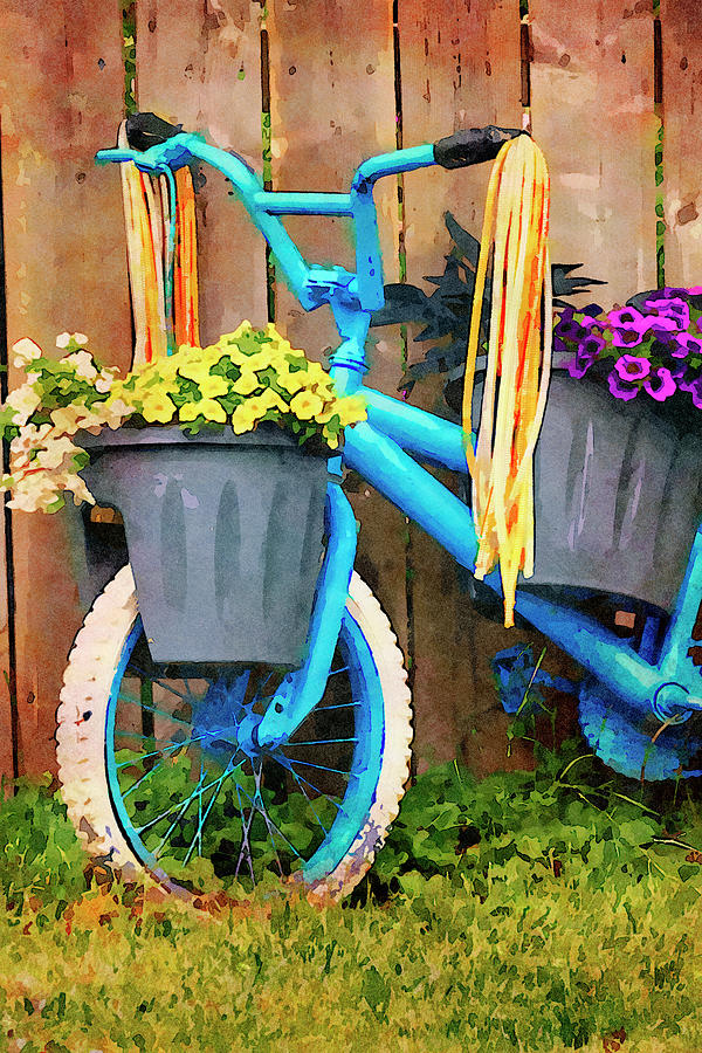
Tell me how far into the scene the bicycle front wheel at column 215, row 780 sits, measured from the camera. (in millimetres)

2508 mm

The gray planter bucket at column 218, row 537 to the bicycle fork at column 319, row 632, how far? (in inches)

8.6 in

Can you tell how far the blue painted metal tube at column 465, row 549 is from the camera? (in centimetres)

241.8 cm

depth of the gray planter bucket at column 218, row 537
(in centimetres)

222.9 cm

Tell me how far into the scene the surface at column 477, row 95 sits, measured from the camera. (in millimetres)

2813 mm

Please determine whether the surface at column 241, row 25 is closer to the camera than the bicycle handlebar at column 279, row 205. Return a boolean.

false

